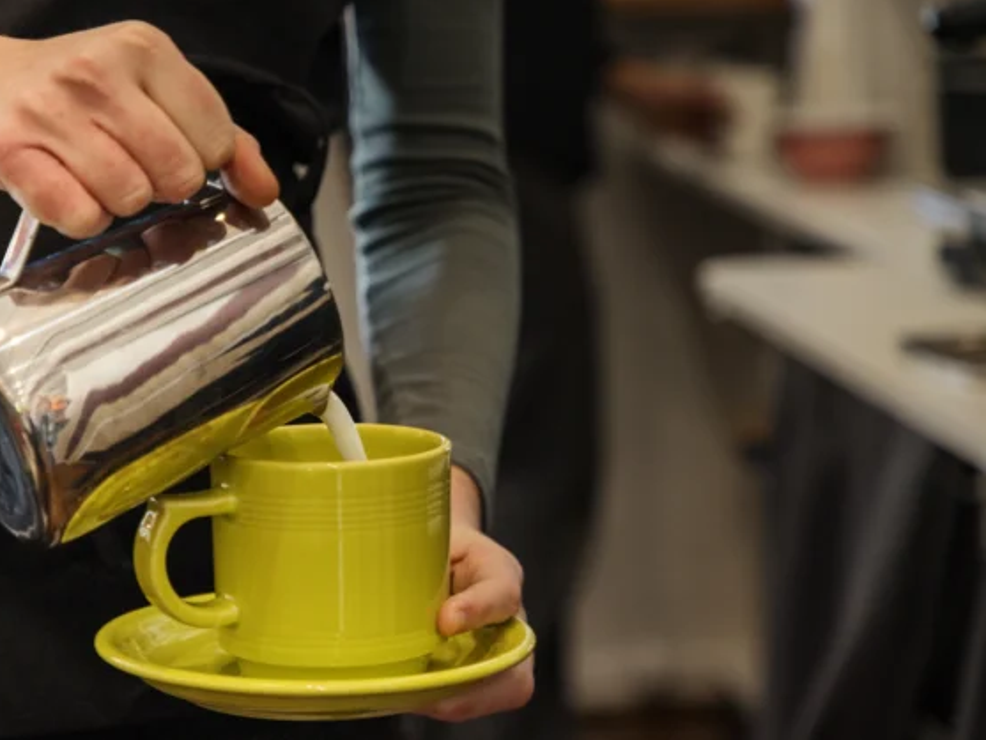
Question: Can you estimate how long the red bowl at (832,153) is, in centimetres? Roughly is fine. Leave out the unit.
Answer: 12

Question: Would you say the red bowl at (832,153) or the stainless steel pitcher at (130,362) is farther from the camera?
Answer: red bowl

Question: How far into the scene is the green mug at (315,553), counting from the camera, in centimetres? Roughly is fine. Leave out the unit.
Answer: 104

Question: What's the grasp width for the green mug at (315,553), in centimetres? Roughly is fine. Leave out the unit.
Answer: 11

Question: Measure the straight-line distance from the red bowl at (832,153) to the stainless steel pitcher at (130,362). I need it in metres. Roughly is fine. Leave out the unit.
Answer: 2.25

